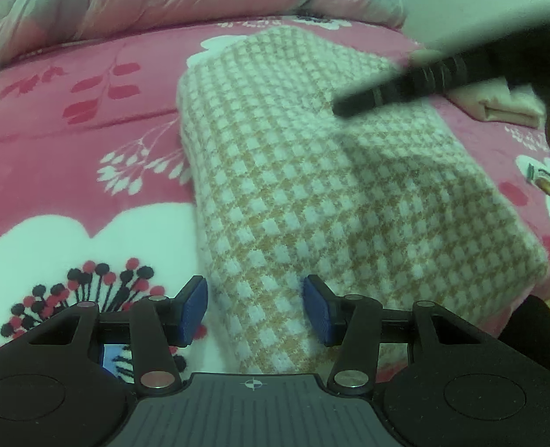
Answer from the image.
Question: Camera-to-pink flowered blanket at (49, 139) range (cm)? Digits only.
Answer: 29

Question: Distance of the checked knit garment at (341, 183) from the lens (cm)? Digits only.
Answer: 18

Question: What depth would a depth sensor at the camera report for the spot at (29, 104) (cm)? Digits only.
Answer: 34

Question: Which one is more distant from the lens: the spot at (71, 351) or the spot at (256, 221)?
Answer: spot at (256, 221)

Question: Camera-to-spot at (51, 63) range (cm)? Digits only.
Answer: 44

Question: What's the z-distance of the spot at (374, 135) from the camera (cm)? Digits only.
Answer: 21

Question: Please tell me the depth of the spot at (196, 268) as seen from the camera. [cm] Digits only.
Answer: 20

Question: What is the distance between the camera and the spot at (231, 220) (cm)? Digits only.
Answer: 17

